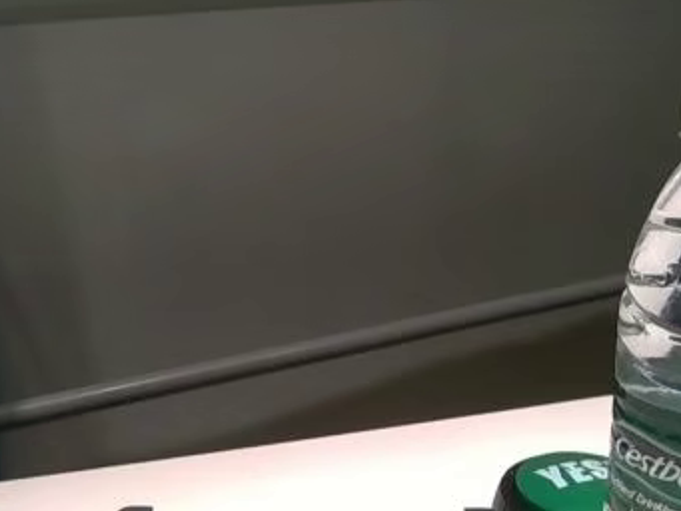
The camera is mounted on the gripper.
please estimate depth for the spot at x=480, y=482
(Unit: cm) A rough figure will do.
45 centimeters.

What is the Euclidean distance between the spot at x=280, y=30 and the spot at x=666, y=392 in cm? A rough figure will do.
62 centimeters.

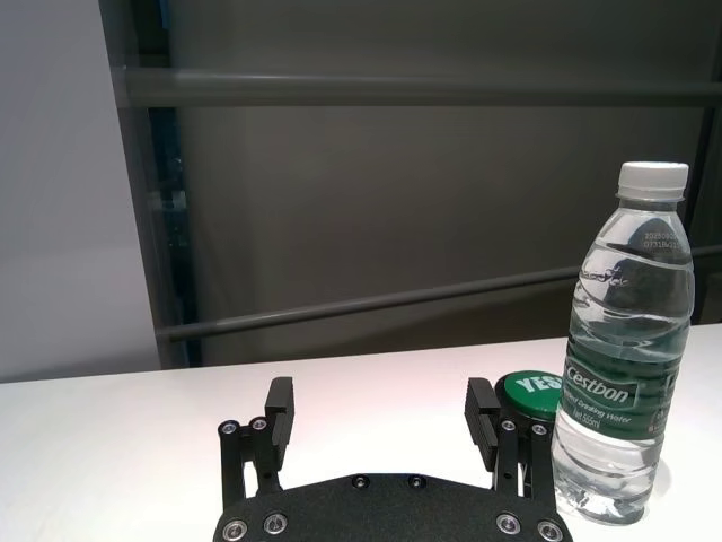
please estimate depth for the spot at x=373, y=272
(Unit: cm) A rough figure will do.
89 centimeters.

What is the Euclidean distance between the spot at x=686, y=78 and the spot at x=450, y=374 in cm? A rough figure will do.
97 centimeters.

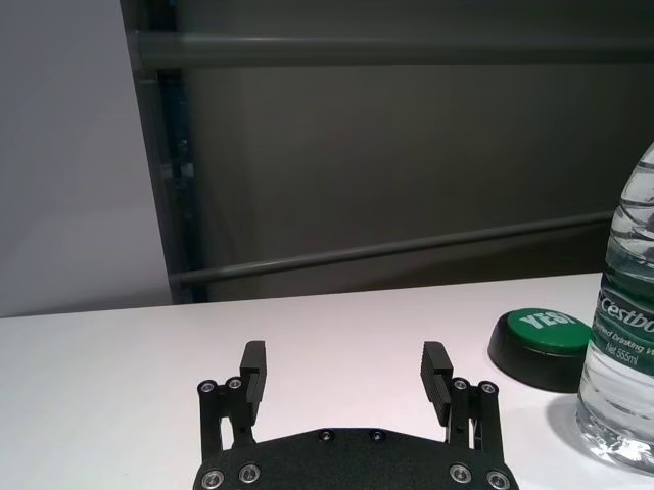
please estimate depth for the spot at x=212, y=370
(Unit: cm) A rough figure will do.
36 centimeters.

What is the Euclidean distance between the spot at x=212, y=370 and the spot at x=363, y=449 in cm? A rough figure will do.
29 centimeters.

